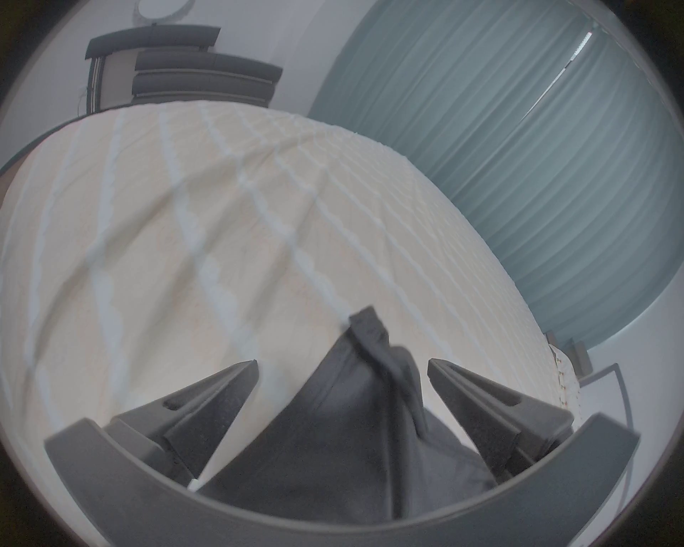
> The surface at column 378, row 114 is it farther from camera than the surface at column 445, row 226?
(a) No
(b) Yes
b
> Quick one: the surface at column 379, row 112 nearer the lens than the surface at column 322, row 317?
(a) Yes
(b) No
b
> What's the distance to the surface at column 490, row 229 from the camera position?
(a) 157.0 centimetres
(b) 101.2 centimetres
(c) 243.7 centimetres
b
